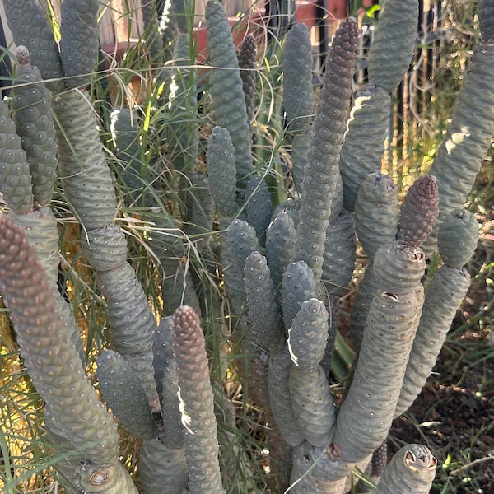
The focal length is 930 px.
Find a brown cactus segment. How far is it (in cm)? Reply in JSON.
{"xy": [419, 211], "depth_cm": 87.2}
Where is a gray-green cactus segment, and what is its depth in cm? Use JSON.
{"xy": [327, 149], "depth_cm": 88.4}
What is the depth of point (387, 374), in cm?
96.3
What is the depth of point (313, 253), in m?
0.968
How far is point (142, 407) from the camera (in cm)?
92.4
